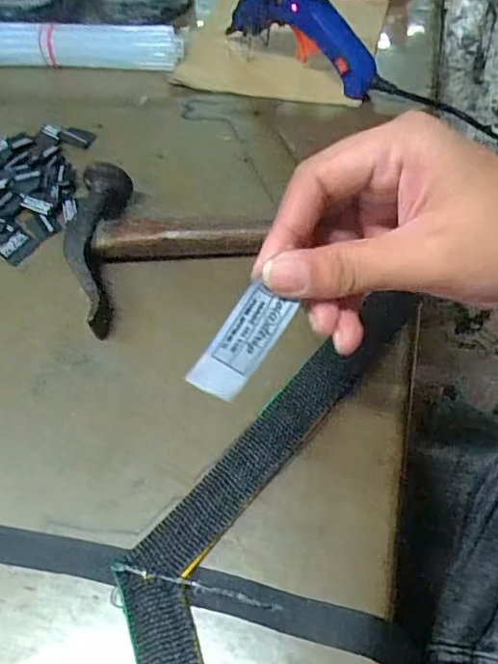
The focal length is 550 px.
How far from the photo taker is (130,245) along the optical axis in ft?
1.134

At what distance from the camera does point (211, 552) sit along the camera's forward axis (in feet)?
0.830

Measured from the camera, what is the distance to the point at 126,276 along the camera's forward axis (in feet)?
1.163

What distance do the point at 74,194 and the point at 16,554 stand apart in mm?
244

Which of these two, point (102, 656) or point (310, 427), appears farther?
point (310, 427)

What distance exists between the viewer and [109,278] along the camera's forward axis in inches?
13.88

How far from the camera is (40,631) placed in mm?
242

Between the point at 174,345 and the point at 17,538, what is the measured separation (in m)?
0.128

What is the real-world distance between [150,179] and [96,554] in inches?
10.32

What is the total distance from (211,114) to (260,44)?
0.291 feet

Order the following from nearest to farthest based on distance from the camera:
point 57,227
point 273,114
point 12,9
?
point 57,227, point 273,114, point 12,9

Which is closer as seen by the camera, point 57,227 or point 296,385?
point 296,385

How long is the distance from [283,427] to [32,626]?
0.483ft

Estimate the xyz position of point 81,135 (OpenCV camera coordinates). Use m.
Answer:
(-0.131, -0.154, 0.436)

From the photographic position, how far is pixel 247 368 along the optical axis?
0.204 m

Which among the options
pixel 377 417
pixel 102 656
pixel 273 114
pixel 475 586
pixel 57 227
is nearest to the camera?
pixel 102 656

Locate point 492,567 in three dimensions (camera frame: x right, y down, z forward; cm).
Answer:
(15.9, 15.3, 35.1)

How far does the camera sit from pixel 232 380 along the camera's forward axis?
0.203 m

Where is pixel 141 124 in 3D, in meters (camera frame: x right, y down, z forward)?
(-0.086, -0.164, 0.441)

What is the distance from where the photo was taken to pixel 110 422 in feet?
0.967

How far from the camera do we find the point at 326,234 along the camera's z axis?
224 millimetres

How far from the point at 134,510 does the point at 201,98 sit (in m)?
0.337

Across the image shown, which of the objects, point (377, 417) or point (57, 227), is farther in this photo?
point (57, 227)
